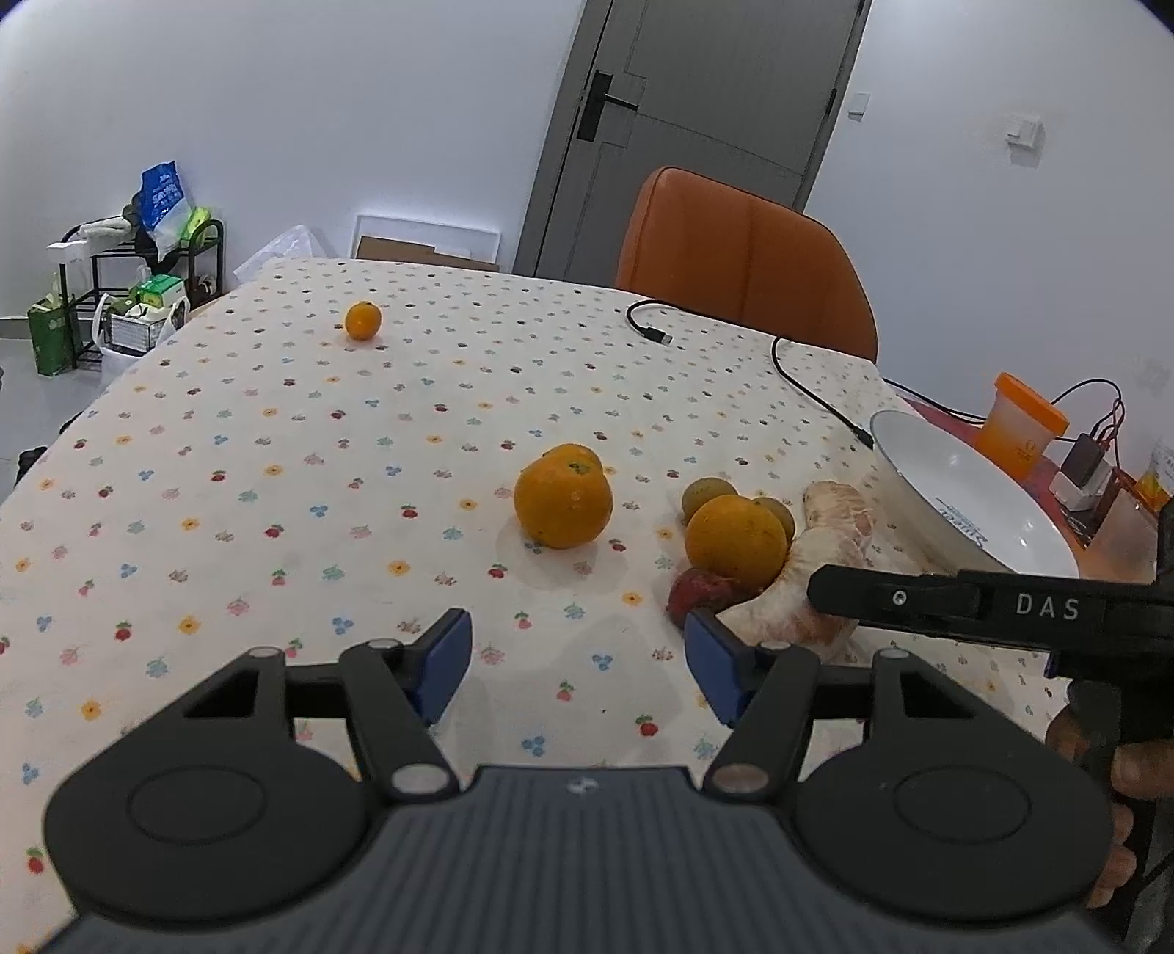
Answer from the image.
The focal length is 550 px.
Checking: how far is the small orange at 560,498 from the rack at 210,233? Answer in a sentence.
The small orange at 560,498 and the rack at 210,233 sit about 172.8 centimetres from each other.

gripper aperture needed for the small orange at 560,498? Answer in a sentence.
To fit around the small orange at 560,498, the fingers should spread 3.7 centimetres.

